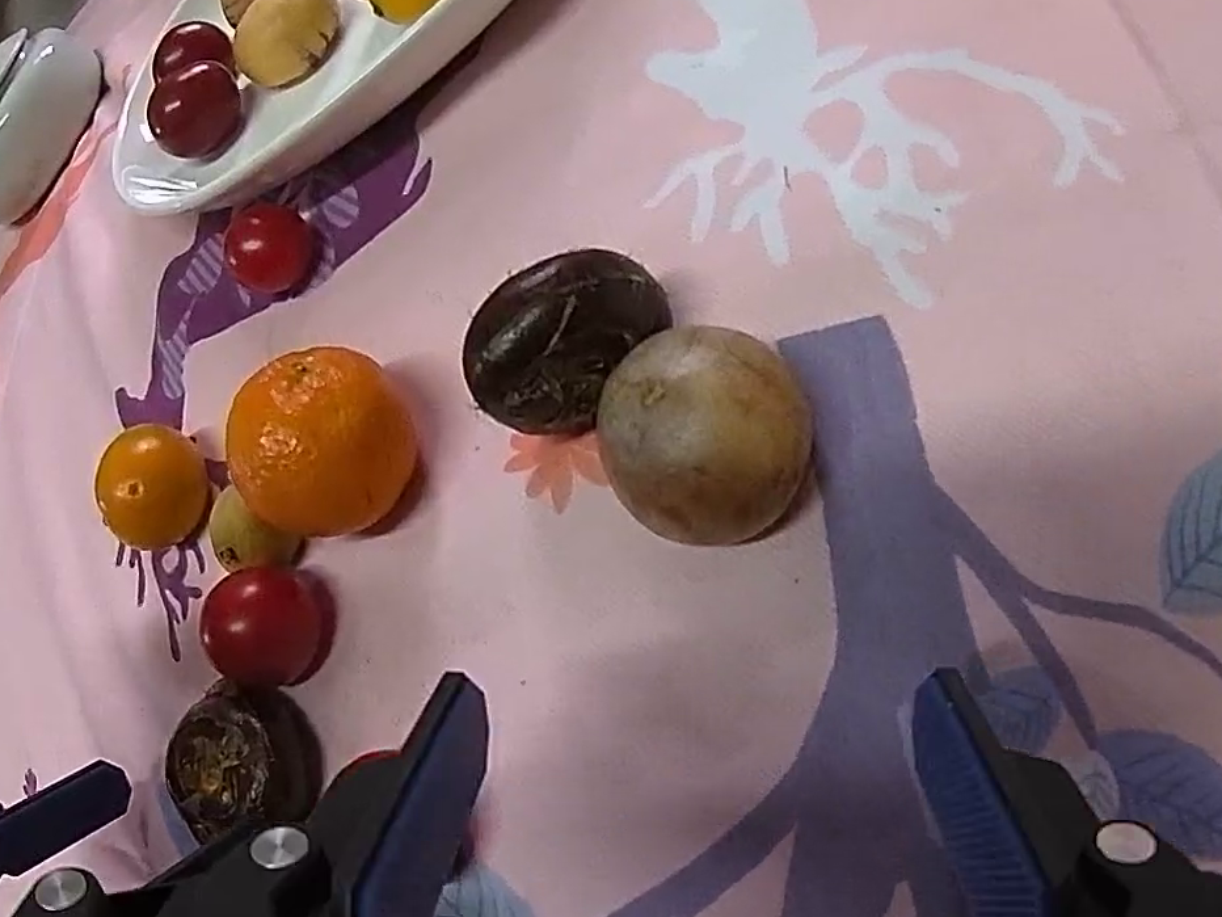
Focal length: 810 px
To widen the gap between the brownish-green round fruit near (703, 413) and the cherry tomato near (266, 236) by moving only the cherry tomato near (266, 236), should it be shoved left or right in the image?
(A) right
(B) left
-> (B)
From this camera angle, which side of the cherry tomato near (266, 236) should you avoid searching to find the brownish-green round fruit near (703, 413): left or right?
(A) right
(B) left
-> (B)
